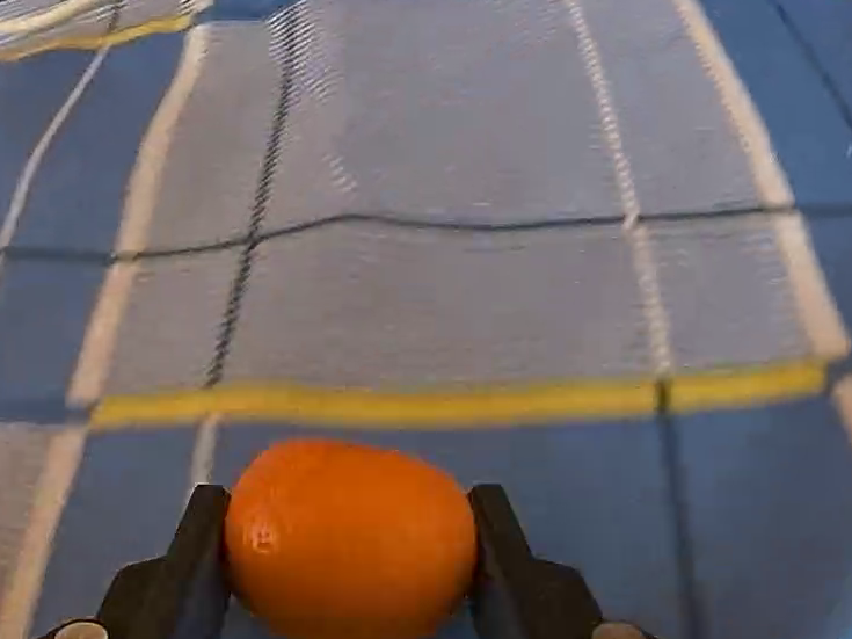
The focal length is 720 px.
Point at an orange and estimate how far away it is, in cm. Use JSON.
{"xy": [351, 547], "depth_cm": 9.2}
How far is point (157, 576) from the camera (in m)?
0.09
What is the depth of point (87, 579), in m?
0.13
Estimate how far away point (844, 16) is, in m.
0.18
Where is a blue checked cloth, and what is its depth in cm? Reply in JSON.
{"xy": [802, 223], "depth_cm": 14.5}
